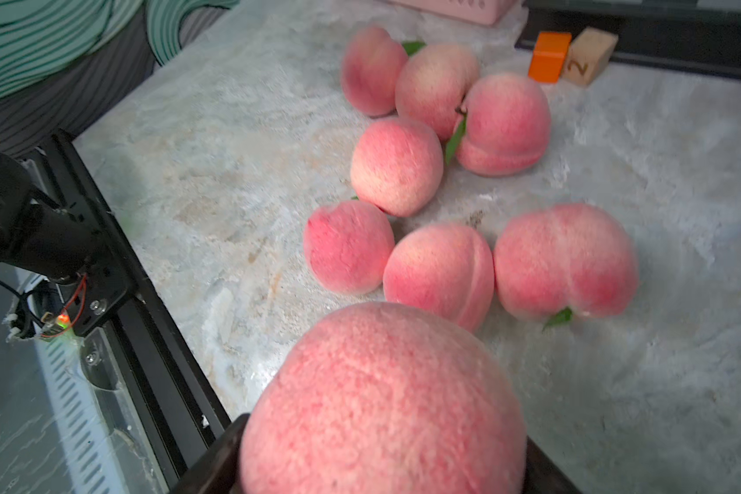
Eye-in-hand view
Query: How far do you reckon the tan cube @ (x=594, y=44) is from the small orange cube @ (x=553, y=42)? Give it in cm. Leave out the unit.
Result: 3.4
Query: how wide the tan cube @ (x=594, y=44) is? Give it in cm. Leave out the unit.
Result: 3.8
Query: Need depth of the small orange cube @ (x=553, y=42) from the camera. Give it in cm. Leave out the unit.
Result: 28.3
